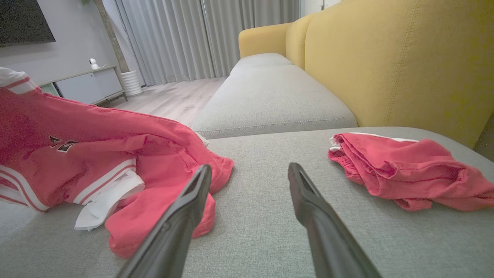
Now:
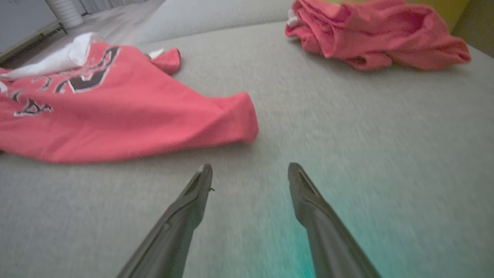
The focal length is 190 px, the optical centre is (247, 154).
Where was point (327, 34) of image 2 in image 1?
[371, 175]
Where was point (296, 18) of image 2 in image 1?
[338, 148]
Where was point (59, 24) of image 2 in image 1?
[122, 93]
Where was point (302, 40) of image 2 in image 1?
[346, 171]
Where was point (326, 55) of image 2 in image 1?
[371, 193]
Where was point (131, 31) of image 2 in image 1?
[180, 104]
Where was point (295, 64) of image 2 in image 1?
[340, 192]
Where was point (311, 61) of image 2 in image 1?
[355, 190]
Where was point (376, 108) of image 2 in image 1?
[424, 256]
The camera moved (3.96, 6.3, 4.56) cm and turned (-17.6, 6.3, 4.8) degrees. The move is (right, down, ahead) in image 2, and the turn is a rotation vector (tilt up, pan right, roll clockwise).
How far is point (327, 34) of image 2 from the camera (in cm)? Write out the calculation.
Same point in image 1: (371, 175)
Lens distortion: small
With the camera's turn undone = (371, 175) rotated by (17.6, -6.3, -4.8) degrees = (344, 107)
Shift in y = 107 - 34 = 73 px
Pixels from centre = 107 - 154 = -47 px
Depth = (focal length * move down - pixels from centre * move ahead) / shift = (190 * 6.3 - (-47) * 4.56) / 73 = (1197 - (-214.32)) / 73 = 1411.32 / 73 = 19.3 cm
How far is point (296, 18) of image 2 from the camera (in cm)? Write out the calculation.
Same point in image 1: (338, 148)
Lens distortion: small
With the camera's turn undone = (338, 148) rotated by (17.6, -6.3, -4.8) degrees = (315, 82)
Shift in y = 82 - 18 = 64 px
Pixels from centre = 82 - 154 = -72 px
Depth = (focal length * move down - pixels from centre * move ahead) / shift = (190 * 6.3 - (-72) * 4.56) / 64 = (1197 - (-328.32)) / 64 = 1525.32 / 64 = 23.8 cm
